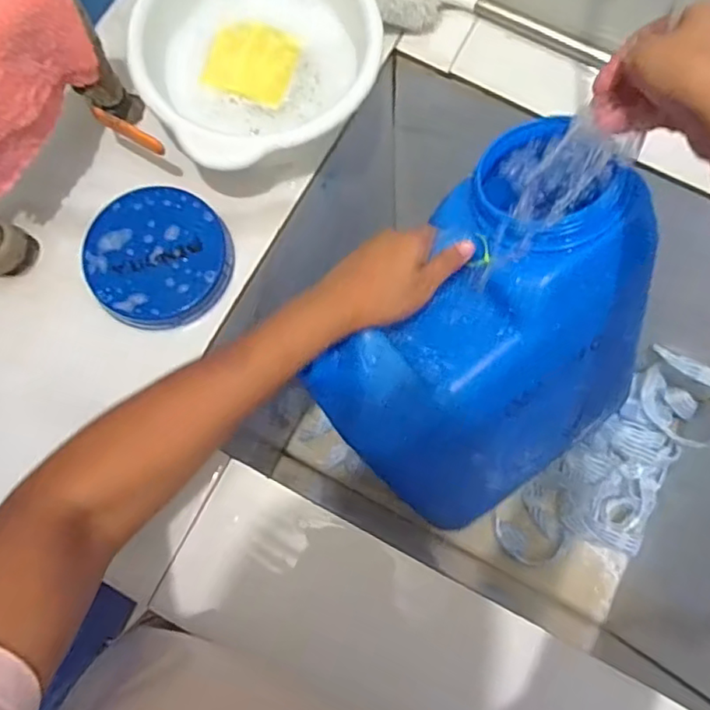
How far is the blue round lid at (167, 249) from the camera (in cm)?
50.6
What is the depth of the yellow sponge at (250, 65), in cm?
53.0
